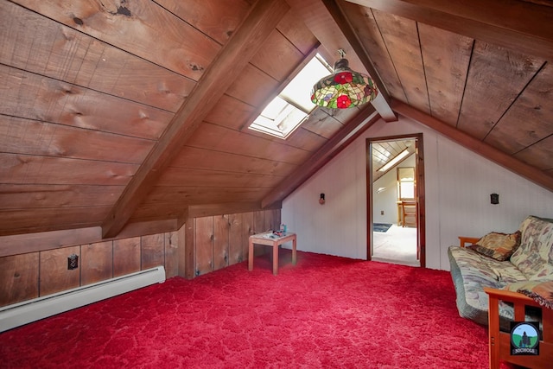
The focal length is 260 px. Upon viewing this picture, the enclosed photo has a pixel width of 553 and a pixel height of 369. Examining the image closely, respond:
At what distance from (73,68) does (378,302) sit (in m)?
2.66

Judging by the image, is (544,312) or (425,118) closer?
(544,312)

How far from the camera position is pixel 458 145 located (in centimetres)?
323

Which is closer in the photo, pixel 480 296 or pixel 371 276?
pixel 480 296

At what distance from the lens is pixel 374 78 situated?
7.50ft

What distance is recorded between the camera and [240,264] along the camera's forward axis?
3506 mm

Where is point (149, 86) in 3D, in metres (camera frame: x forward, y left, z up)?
(1.45, 0.70, 0.54)

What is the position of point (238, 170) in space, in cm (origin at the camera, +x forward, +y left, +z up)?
(281, 41, 15)

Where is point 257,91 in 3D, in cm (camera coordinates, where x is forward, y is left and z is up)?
(199, 15, 71)

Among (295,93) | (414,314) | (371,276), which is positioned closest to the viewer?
(414,314)

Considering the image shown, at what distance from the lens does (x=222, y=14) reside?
1.34 meters

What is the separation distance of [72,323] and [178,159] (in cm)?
143

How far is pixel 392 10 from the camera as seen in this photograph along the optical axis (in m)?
1.03

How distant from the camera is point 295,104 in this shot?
258 centimetres

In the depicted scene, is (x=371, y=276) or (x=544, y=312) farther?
(x=371, y=276)

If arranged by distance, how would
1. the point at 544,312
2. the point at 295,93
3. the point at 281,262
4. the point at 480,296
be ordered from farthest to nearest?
the point at 281,262, the point at 295,93, the point at 480,296, the point at 544,312

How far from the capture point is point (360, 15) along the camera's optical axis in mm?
1448

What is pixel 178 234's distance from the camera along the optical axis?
3016mm

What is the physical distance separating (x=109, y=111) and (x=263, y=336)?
169 cm

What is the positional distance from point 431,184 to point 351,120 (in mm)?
1356

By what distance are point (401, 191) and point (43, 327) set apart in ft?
25.9

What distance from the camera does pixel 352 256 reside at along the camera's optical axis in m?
3.88

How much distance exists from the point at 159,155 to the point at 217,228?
5.38 ft
